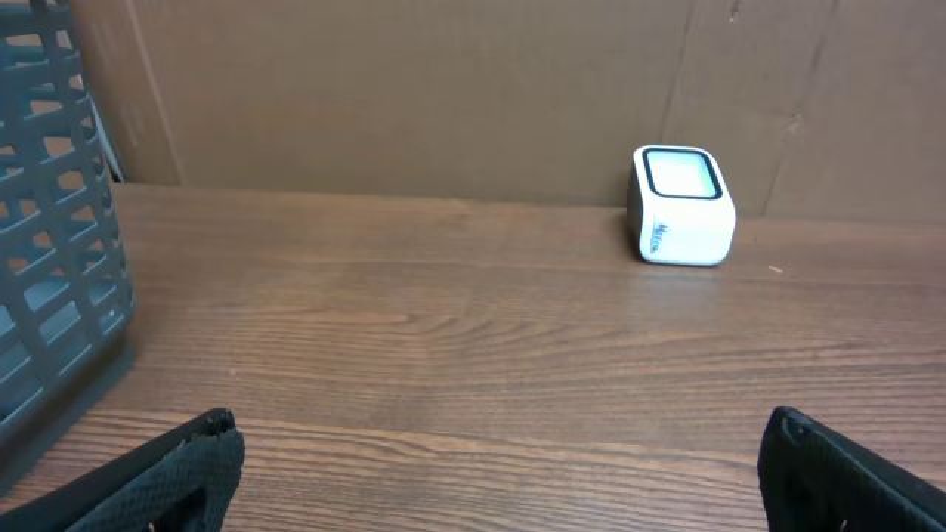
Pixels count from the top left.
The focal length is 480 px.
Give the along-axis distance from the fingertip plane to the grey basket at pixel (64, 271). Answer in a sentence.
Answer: That'd be 6.6 in.
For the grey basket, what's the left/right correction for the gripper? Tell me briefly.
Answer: Estimate: 9.1 in to the left.
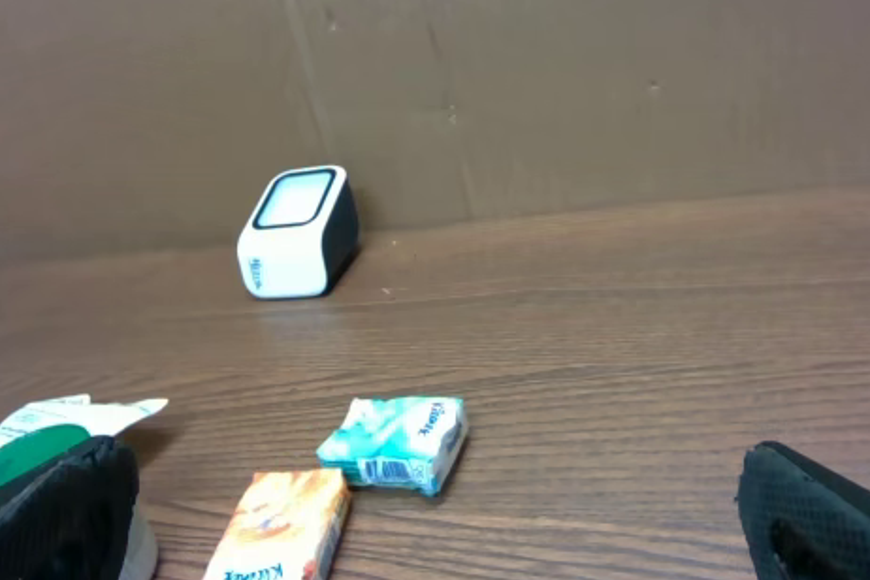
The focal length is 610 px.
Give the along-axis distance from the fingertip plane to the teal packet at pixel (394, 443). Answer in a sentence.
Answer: That'd be 7.1 in.
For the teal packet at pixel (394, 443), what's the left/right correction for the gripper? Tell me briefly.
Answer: Estimate: 1.2 in to the left.
